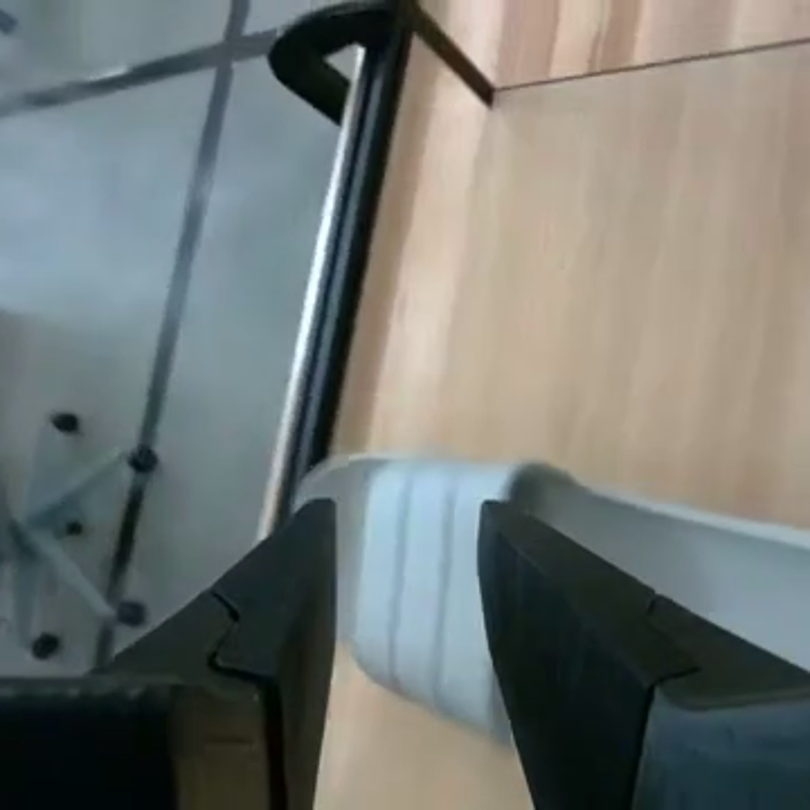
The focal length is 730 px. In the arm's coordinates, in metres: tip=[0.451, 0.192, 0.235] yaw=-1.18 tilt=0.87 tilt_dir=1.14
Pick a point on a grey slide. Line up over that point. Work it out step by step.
Grey slide: pixel (777, 592)
Going straight down, the gripper lands at: (716, 566)
Error right in the picture: about 0.017 m
Error up in the picture: about -0.008 m
Picture right, in the arm's axes = (cos(yaw), sin(yaw)) = (cos(-1.18), sin(-1.18)) = (0.381, -0.925)
Picture up, in the arm's axes = (-sin(yaw), cos(yaw)) = (0.925, 0.381)
Move = error right * picture right + error up * picture up = 0.017 * (0.381, -0.925) + (-0.008) * (0.925, 0.381) = (-0.001, -0.019) m
Goal = tip + move = (0.451, 0.192) + (-0.001, -0.019) = (0.450, 0.173) m
Distance to move = sqrt((-0.001)^2 + (-0.019)^2) = 0.019 m
Lined up to begin with (within 0.02 m)? 0.019 < 0.02, so yes
